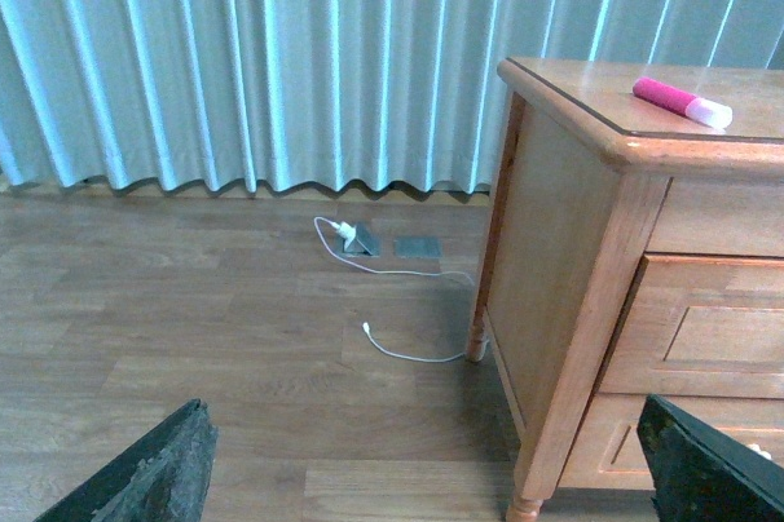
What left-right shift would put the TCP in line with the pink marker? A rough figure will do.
25 centimeters right
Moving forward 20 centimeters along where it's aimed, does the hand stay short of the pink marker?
yes
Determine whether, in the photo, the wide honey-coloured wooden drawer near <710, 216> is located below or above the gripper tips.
above
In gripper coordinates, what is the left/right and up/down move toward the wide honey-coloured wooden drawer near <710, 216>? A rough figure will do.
26 centimeters right and 7 centimeters down
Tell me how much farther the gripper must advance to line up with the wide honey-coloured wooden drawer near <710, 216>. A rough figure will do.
31 centimeters
